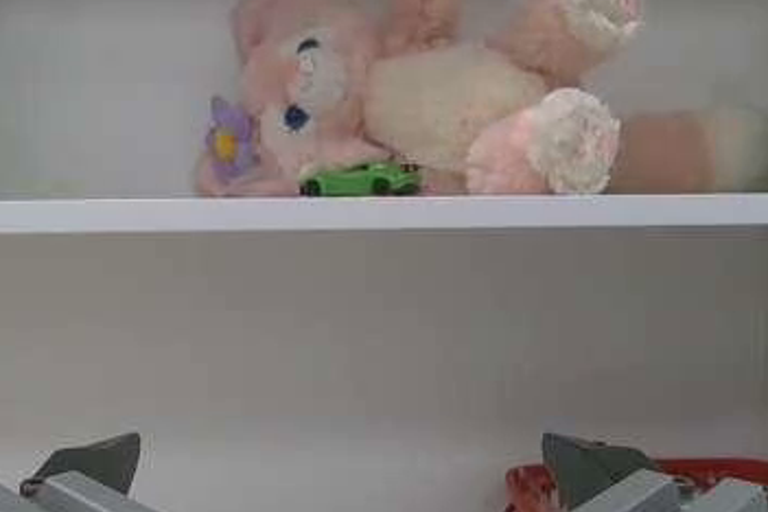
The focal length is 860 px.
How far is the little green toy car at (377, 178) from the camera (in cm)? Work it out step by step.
True span ≈ 7.4 cm
Edge pixels: (307, 178), (419, 178)
Apparent span = 419 - 307 = 112 px
Depth = focal length × true span / apparent span = 860 × 7.4 / 112 = 56.8 cm
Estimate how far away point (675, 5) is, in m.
0.736
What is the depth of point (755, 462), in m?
0.741
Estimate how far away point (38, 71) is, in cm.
70.6
